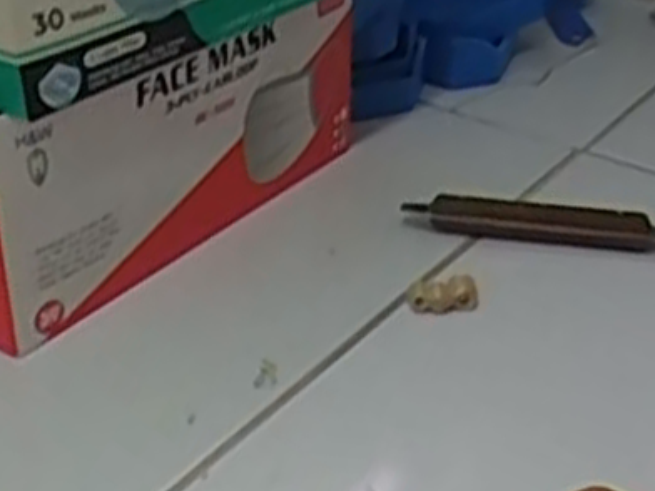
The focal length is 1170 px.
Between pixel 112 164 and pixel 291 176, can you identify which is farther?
pixel 291 176

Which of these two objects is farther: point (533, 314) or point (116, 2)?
point (533, 314)

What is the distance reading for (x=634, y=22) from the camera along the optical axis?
27.58 inches

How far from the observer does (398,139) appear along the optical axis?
1.852 feet

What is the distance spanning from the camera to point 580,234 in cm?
46.5

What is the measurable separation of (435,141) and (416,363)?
11.7 centimetres

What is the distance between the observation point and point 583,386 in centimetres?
51.2

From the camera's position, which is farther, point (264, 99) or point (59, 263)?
point (264, 99)

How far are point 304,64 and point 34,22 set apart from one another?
0.510 feet

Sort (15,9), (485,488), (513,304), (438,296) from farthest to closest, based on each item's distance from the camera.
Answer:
(485,488) → (513,304) → (438,296) → (15,9)

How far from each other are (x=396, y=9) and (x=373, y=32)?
0.059 feet

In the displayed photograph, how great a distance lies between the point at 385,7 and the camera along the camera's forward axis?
0.565m

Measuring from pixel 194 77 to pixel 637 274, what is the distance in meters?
0.192

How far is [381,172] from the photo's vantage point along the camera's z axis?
0.541 meters

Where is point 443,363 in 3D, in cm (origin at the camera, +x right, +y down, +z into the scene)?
(5.1, 5.2, 51.5)

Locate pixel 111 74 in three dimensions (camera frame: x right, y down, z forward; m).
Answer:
(-0.068, -0.054, 0.380)

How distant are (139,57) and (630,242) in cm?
20.7

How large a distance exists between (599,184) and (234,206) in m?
0.175

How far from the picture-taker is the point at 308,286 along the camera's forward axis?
47.9 cm

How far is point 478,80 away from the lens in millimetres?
604

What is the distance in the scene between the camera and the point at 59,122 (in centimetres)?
38.3

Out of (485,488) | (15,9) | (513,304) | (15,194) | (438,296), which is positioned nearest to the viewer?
(15,9)

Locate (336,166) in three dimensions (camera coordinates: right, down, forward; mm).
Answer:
(4, -36, 534)
